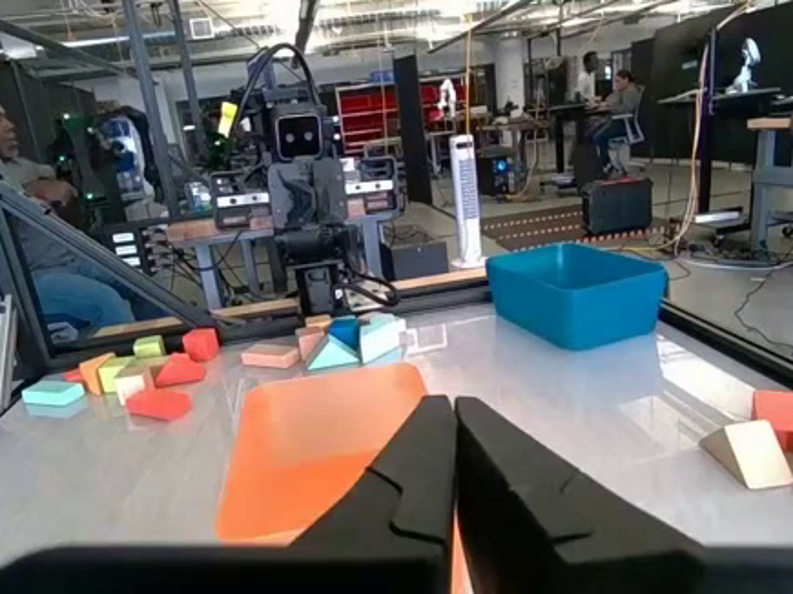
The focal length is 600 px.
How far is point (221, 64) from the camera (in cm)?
342.2
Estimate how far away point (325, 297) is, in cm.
75.3
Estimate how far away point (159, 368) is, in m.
0.663
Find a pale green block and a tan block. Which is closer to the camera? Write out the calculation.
Pale green block: pixel (51, 392), depth ≈ 63.1 cm
Tan block: pixel (741, 445), depth ≈ 37.4 cm
Comparison: 37.4 < 63.1
Answer: tan block
